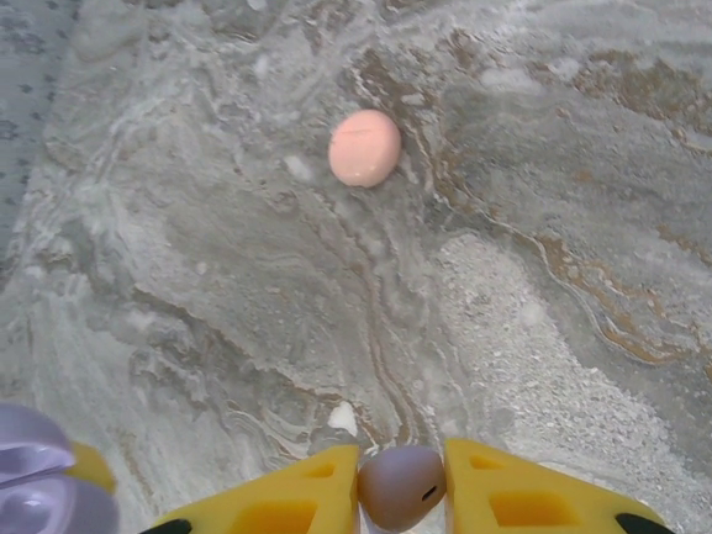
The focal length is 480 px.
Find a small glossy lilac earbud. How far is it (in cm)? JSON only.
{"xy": [401, 482], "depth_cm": 8.5}
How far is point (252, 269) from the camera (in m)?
0.351
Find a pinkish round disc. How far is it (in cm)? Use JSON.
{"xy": [365, 141], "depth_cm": 29.4}
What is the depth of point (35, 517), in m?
0.129
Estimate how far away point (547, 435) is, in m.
0.229
